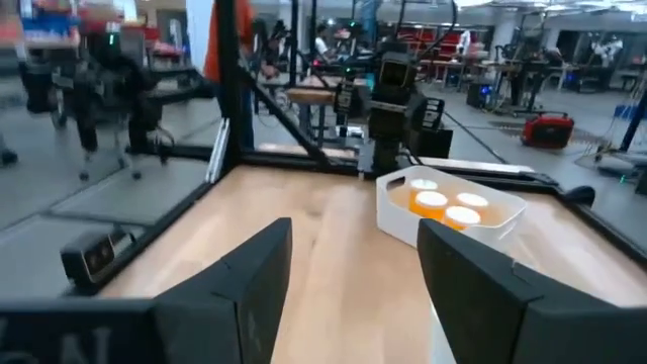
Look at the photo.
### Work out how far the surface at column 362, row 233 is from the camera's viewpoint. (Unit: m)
0.536 m

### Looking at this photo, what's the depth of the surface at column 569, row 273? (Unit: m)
0.457 m

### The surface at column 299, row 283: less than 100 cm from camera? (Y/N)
Y

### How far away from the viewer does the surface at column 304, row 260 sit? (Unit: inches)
18.1 in

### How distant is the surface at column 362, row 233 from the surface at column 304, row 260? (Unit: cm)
12.0 cm

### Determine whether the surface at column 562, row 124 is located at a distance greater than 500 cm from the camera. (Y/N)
N

